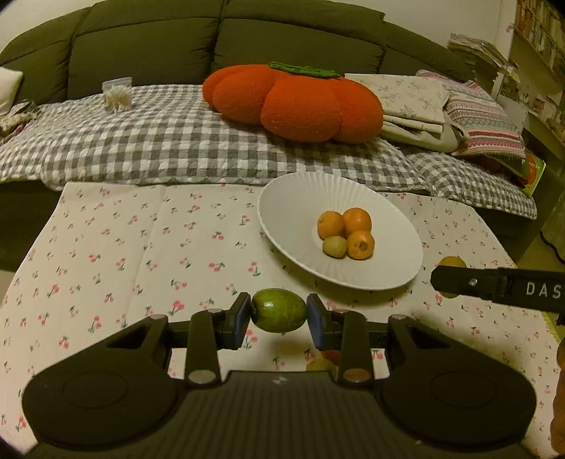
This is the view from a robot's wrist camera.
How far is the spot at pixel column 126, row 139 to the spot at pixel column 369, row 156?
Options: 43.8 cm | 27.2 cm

43.8 cm

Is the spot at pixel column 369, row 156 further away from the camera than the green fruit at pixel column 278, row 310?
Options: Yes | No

Yes

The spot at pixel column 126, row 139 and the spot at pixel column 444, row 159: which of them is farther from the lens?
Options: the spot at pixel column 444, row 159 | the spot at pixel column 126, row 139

the spot at pixel column 444, row 159

